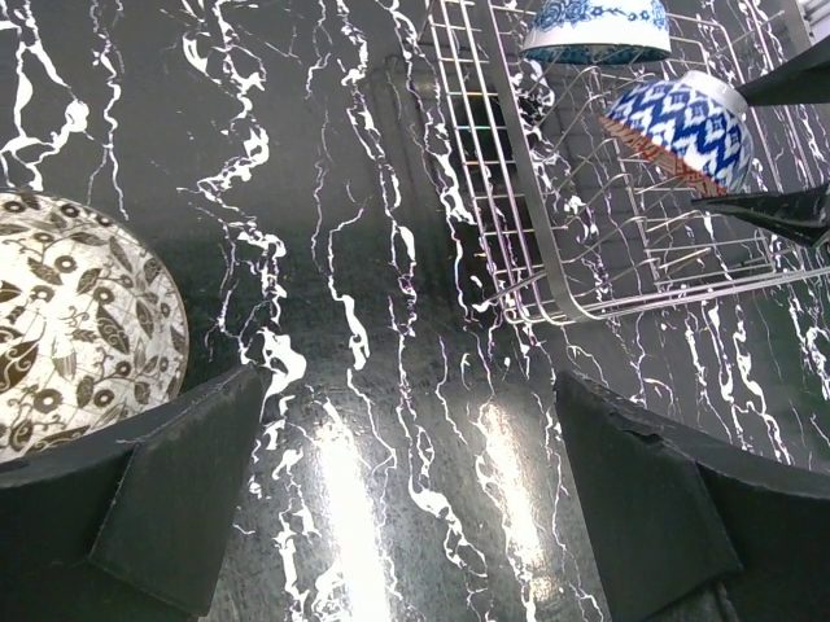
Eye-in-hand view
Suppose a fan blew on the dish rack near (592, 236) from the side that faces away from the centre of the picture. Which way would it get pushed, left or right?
Left.
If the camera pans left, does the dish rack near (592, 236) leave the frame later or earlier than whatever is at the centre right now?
Earlier.
